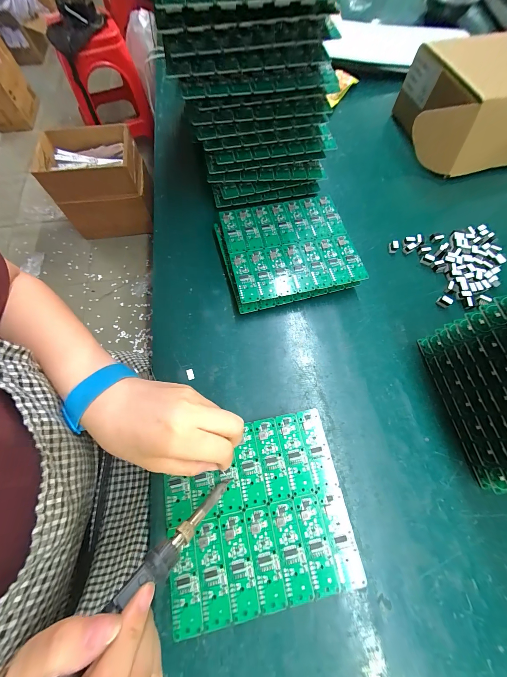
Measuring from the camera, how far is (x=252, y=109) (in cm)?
26.4

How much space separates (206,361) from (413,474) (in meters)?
0.231

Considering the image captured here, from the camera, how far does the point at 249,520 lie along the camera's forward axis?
0.213 meters

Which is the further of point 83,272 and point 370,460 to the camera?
point 83,272

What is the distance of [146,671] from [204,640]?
0.088 metres

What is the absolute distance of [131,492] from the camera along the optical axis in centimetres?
25.5

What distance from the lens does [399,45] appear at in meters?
0.614

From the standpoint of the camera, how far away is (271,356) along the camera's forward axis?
27.9 centimetres

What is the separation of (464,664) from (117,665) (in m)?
0.252

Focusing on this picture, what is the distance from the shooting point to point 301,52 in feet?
0.785

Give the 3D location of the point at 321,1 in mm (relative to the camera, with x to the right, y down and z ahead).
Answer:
(55, -271, 203)

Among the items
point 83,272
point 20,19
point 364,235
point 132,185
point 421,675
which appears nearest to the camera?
point 421,675

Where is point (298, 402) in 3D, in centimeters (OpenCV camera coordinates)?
(4.7, 6.7, 26.3)

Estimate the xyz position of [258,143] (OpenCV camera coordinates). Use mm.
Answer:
(6, -231, 299)

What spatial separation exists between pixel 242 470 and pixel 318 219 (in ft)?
0.994

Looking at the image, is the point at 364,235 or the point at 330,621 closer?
the point at 330,621

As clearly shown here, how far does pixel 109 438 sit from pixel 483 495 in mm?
329

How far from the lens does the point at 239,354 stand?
0.911ft

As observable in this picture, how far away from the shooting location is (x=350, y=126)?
0.437 m

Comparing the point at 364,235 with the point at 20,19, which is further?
the point at 20,19

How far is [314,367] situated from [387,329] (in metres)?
0.100

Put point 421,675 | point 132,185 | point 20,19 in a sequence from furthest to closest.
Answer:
point 20,19 → point 132,185 → point 421,675

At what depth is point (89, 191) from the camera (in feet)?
3.312
